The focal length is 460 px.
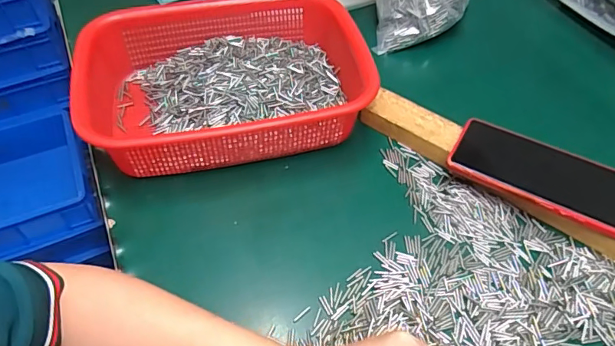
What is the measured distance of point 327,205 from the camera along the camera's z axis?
17.64 inches

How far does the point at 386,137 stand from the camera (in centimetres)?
50.1

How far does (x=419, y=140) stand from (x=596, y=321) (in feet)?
0.73

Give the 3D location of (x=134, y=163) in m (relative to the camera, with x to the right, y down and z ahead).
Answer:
(-0.166, -0.009, 0.442)

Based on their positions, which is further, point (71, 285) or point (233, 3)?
point (233, 3)

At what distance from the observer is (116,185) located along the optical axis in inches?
17.72

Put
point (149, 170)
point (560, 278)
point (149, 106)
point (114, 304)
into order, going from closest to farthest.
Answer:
1. point (114, 304)
2. point (560, 278)
3. point (149, 170)
4. point (149, 106)

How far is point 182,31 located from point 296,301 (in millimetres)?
345

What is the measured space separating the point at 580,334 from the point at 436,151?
205 millimetres

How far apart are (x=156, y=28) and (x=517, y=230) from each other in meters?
0.44

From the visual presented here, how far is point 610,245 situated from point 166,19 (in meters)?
0.50

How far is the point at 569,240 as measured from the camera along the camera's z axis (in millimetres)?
425

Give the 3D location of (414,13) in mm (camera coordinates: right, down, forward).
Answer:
(131, -196, 584)

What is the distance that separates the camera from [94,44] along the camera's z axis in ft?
1.62

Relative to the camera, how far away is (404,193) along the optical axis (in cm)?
45.9

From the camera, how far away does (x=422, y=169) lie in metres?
0.48

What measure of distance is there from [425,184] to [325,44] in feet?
0.71

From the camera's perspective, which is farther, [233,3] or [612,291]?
[233,3]

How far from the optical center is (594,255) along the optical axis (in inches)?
16.32

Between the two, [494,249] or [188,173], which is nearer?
[494,249]

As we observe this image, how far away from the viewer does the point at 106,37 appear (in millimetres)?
508

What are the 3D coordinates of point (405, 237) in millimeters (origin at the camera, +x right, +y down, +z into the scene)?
(90, 59, 426)

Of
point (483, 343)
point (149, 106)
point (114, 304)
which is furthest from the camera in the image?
point (149, 106)
